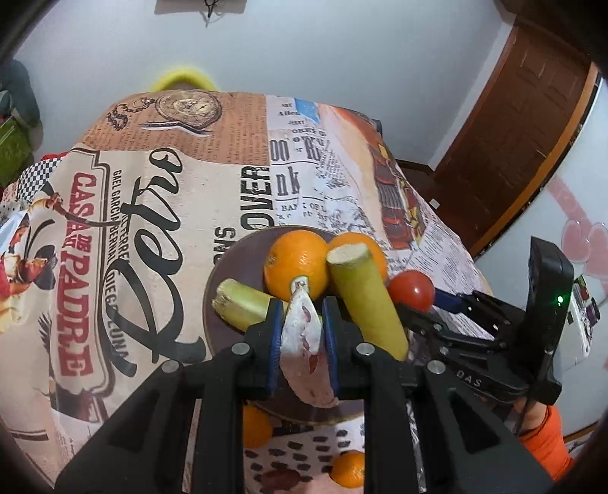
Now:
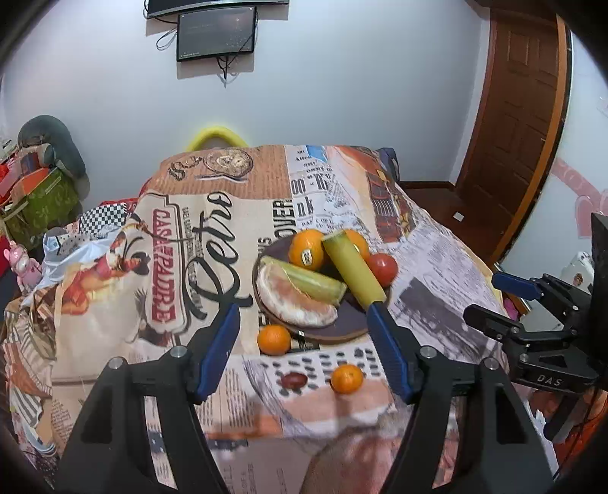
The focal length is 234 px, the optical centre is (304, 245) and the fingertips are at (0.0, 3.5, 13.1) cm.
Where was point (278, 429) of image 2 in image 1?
out of view
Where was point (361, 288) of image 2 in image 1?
[385, 345]
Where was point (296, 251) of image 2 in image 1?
[280, 270]
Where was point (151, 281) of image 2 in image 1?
[56, 302]
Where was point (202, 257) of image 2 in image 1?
[127, 261]
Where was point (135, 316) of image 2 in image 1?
[45, 360]
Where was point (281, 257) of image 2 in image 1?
[252, 273]
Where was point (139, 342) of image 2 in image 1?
[54, 413]
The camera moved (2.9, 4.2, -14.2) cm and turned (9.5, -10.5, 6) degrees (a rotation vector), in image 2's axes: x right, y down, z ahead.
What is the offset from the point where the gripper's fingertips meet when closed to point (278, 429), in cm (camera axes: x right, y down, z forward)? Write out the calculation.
Same point in image 1: out of view, so can't triangulate
Estimated depth ≈ 17.3 cm
Right of the camera ≈ -2.6 cm
Down from the camera ≈ 17.9 cm
Offset = (right, down, depth) − fingertips = (-2.6, 17.9, 17.3) − (0.0, 3.5, 13.1) = (-2.6, 14.4, 4.2) cm
If I closed now, would that point be between the fingertips? no
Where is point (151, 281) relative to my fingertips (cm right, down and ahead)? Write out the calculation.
Same point in image 1: (56, 302)
Lens distortion: too large to triangulate
Estimated depth ≈ 27.4 cm
Right of the camera ≈ -21.4 cm
Down from the camera ≈ 5.0 cm
Offset = (right, down, depth) − fingertips = (-21.4, 5.0, 27.4) − (0.0, 3.5, 13.1) = (-21.4, 1.5, 14.3) cm
If I closed now, would that point be between the fingertips? no
